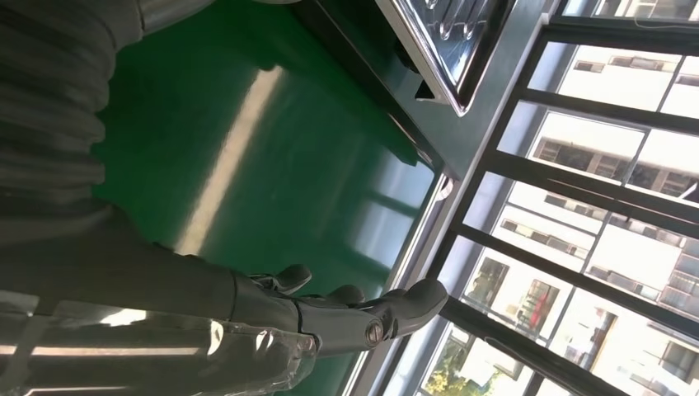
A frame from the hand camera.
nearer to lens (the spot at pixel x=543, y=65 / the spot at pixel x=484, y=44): The spot at pixel x=484, y=44
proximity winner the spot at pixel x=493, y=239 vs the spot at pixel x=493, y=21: The spot at pixel x=493, y=21
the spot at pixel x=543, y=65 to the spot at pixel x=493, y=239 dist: 1.21 m
